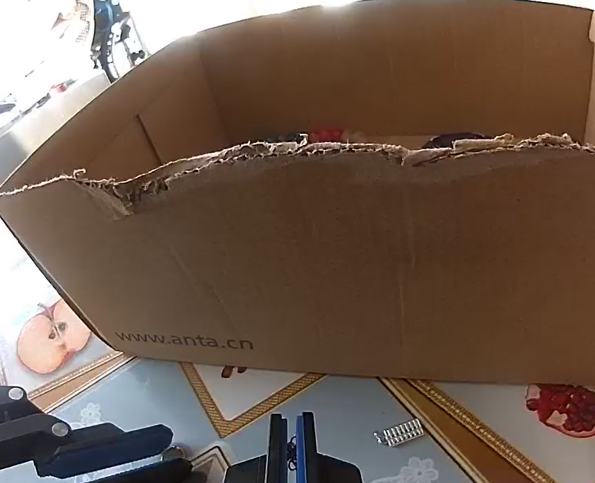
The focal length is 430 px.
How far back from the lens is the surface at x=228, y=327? 15.2 cm or so.
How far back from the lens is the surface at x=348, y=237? 10.9 cm or so.
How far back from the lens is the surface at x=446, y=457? 12.6 cm or so.
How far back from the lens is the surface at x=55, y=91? 115.4 cm or so.
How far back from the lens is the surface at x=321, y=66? 27.0 cm or so.
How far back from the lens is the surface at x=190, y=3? 144.4 cm or so.
